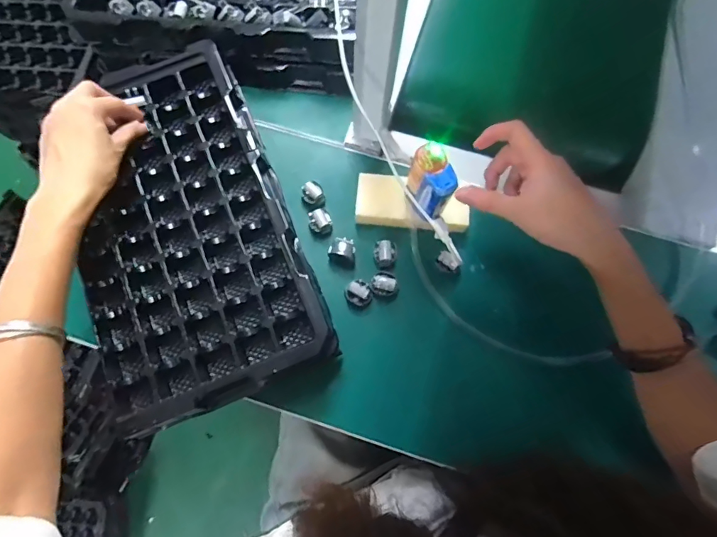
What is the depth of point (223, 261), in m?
0.436
